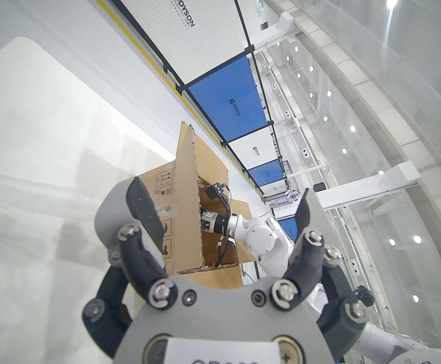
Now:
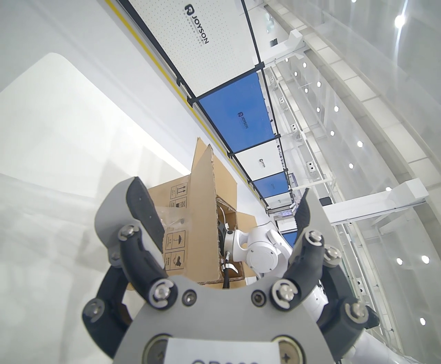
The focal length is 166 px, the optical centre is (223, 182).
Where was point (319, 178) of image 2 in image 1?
[313, 164]
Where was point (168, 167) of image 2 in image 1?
[154, 155]
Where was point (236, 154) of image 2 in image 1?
[229, 143]
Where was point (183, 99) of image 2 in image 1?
[172, 87]
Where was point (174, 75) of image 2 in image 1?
[160, 62]
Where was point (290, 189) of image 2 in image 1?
[285, 177]
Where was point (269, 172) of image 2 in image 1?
[263, 160]
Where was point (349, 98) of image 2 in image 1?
[342, 82]
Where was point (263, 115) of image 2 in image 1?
[256, 102]
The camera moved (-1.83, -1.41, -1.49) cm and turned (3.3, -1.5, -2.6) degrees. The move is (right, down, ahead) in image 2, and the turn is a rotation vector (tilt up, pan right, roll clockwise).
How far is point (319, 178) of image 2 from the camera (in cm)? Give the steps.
Match in image 1: (313, 164)
Lens distortion: small
With the camera's turn undone = (313, 164) rotated by (-3.3, 1.5, 2.6) degrees = (319, 178)
Disparity in x = 319 − 319 = 0 px, too small to triangulate
Depth ≈ 611.2 cm
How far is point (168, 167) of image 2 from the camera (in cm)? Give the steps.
Match in image 1: (154, 155)
Lens distortion: small
With the camera's turn undone = (154, 155) rotated by (-3.3, 1.5, 2.6) degrees = (161, 162)
Disparity in x = 161 − 168 = -7 px, too small to triangulate
Depth ≈ 58.9 cm
